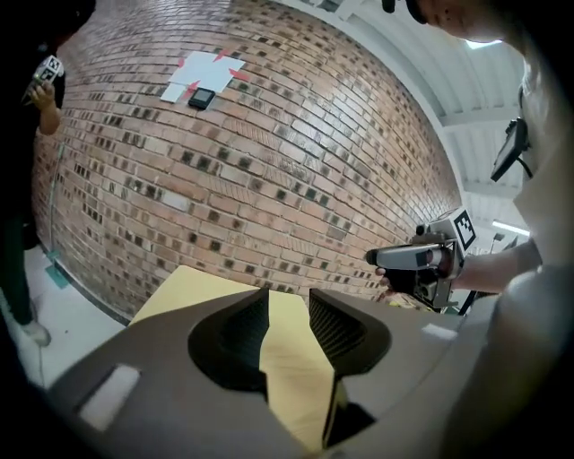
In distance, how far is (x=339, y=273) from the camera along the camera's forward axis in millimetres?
744

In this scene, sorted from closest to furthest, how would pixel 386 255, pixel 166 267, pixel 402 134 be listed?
pixel 386 255 → pixel 166 267 → pixel 402 134

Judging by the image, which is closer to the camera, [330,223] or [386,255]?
[386,255]

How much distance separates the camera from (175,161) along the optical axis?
1.332 ft

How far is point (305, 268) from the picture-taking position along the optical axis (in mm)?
669

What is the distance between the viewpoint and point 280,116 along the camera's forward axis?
1.544ft

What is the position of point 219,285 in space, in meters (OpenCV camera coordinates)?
(-0.294, 0.249, 0.504)

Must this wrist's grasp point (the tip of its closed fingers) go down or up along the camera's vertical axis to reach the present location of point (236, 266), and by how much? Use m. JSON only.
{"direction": "down", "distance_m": 0.128}

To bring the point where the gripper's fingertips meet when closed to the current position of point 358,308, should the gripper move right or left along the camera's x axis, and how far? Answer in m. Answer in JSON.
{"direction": "right", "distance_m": 0.029}

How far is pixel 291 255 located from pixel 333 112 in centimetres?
72.1

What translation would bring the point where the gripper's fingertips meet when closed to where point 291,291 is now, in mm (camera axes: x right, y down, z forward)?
(2, 299, 573)

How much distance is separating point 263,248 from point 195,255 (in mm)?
301

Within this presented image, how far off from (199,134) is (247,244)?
1.617 ft

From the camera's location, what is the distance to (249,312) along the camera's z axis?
0.074 m

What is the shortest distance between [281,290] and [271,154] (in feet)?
2.127

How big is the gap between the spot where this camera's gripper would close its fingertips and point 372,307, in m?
0.062

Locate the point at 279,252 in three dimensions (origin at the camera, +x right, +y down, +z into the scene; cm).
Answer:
(-4.5, 11.9, 61.0)

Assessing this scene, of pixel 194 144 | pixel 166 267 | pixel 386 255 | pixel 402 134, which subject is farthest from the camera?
pixel 402 134

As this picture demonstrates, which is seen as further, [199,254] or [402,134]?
[402,134]

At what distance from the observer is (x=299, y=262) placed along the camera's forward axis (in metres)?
0.650

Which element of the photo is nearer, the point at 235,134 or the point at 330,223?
the point at 235,134

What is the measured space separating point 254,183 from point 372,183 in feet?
2.044

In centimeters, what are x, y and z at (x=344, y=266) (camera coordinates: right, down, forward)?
(32.6, 23.6, 74.1)

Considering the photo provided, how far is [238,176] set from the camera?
1.604 ft

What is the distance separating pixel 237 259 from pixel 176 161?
48.0 cm

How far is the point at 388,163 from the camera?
666mm

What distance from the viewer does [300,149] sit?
525 mm
